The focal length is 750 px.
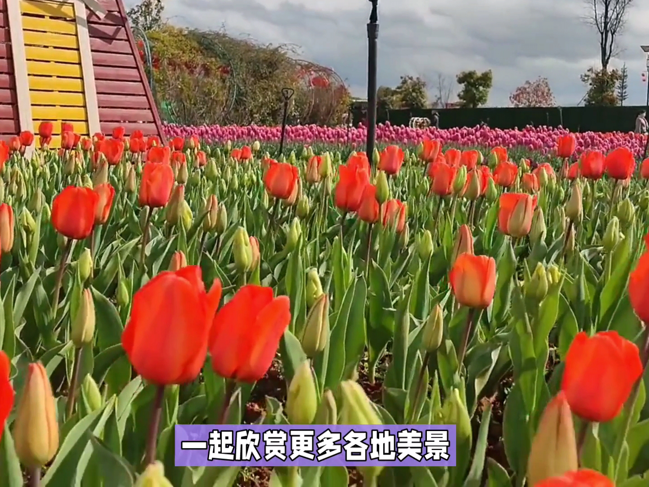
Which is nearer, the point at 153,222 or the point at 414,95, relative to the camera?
the point at 153,222

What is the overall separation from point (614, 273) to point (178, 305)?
1.55 m

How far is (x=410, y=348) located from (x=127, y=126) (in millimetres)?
9502

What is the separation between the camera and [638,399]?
1.37m

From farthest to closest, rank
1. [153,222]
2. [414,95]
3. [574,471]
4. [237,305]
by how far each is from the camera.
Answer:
[414,95]
[153,222]
[237,305]
[574,471]

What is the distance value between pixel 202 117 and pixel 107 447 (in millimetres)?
18874

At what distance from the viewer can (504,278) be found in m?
2.17

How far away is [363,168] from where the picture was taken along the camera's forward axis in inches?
103

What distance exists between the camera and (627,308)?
181 cm

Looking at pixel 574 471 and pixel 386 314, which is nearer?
pixel 574 471

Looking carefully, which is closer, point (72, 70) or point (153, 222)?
point (153, 222)

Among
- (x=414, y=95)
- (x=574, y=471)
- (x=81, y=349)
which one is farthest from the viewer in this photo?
(x=414, y=95)

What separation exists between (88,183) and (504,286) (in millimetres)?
1890

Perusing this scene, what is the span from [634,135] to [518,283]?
34.5ft

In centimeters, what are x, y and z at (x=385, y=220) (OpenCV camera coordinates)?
(21, -8, 259)

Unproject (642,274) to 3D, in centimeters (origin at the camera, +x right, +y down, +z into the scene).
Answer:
(51, 5, 121)

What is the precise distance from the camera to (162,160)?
11.9ft

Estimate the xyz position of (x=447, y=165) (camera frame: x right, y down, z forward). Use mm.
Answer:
(507, -321, 3104)

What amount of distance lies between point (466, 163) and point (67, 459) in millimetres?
3350

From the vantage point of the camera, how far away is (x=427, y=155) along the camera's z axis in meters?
4.32

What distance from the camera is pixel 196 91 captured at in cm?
1920

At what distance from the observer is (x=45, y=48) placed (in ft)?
32.3

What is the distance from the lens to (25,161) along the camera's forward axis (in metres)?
4.98
